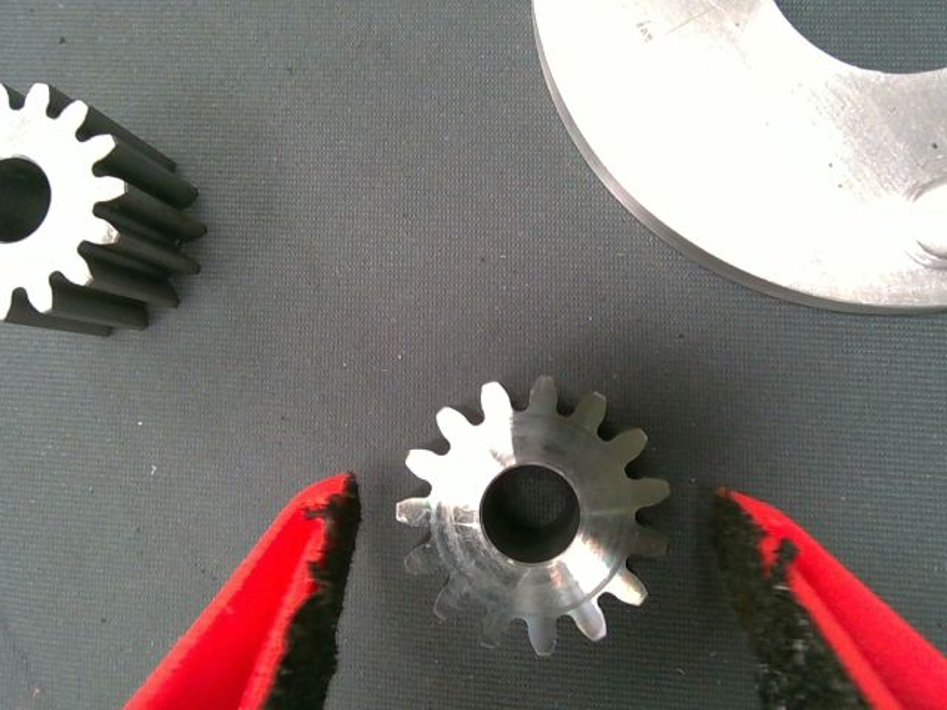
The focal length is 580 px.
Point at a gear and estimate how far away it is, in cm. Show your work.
Pixel: (534, 576)
Opposite edges: (429, 496), (663, 536)
Span in pixels = sqrt((663 - 429)^2 + (536 - 496)^2) = 237 px
True span ≈ 3.7 cm
Depth = focal length * true span / span in pixels = 580 * 3.7 / 237 = 9.1 cm
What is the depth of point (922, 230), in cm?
10.0
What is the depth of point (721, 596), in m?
0.106
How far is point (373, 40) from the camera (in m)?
0.119
